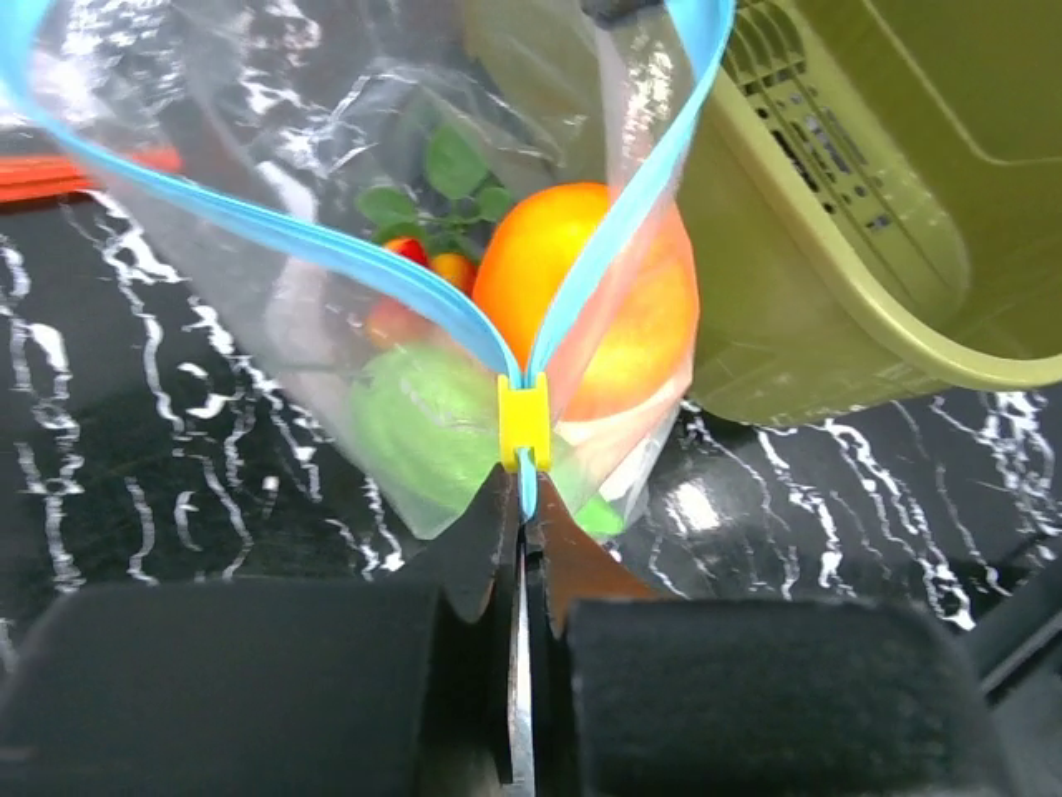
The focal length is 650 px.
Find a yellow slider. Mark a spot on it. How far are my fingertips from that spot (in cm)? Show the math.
Where the fingertips would meet: at (525, 488), depth ≈ 14.9 cm
Yellow slider: at (526, 424), depth ≈ 12.6 cm
Ahead = object depth − fingertip depth = 12.6 − 14.9 = -2.3 cm
Right of the fingertips ≈ 0.1 cm
Down from the fingertips ≈ -1.6 cm
Straight-line distance = √(ahead² + right² + down²) = √((-2.3)² + 0.1² + (-1.6)²) = 2.8 cm
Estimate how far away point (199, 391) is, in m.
0.313
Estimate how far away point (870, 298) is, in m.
0.212
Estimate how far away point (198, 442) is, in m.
0.307
